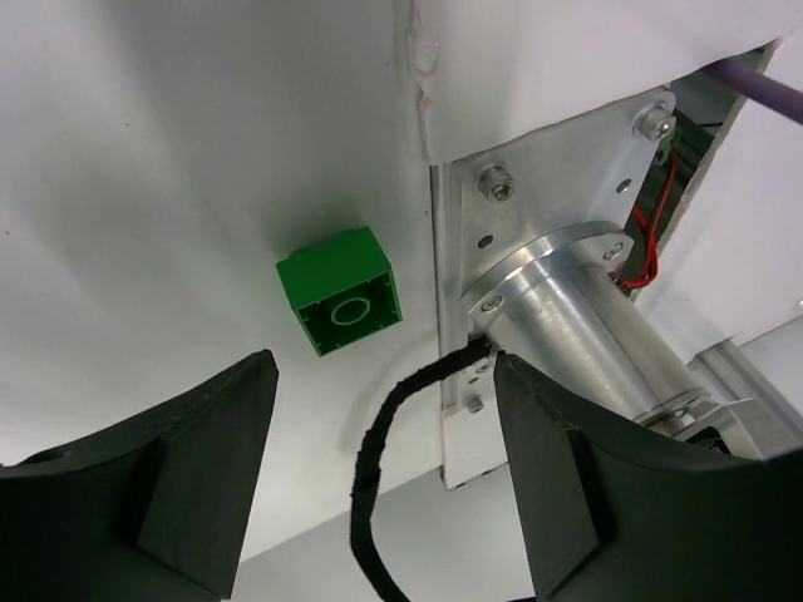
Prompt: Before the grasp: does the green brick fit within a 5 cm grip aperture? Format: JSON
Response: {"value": true}

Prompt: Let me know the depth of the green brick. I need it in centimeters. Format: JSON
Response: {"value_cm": 14.4}

